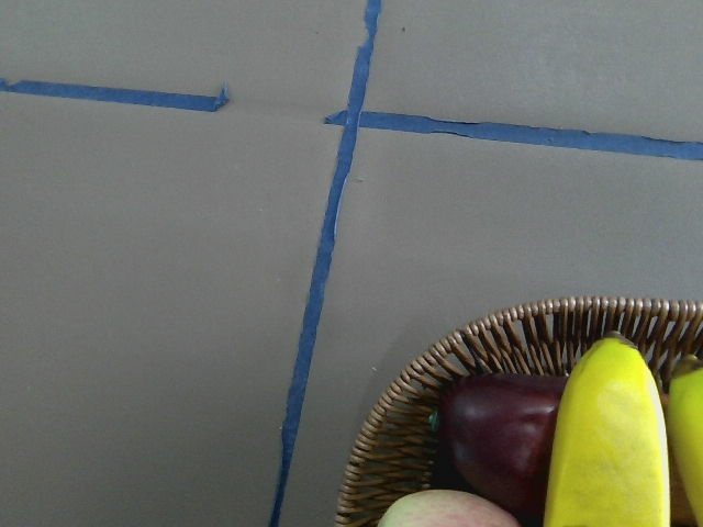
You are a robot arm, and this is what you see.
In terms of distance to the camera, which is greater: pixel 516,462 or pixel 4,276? Pixel 4,276
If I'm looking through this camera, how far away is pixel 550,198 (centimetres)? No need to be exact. About 28 centimeters
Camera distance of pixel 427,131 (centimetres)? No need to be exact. About 30 centimeters
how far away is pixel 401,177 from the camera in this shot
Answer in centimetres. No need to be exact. About 30 centimeters
